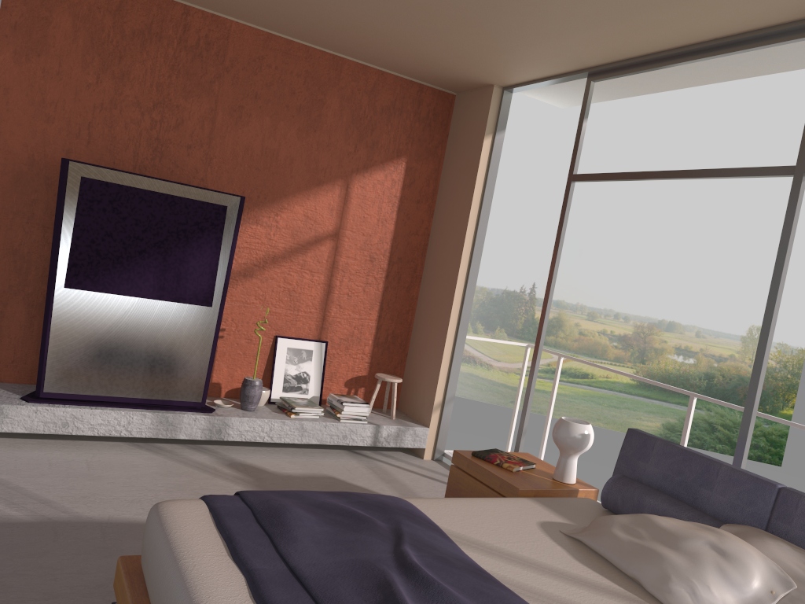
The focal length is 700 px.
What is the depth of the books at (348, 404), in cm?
568.7
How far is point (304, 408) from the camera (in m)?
5.503
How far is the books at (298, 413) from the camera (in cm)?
551.6
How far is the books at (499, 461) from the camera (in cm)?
401.6
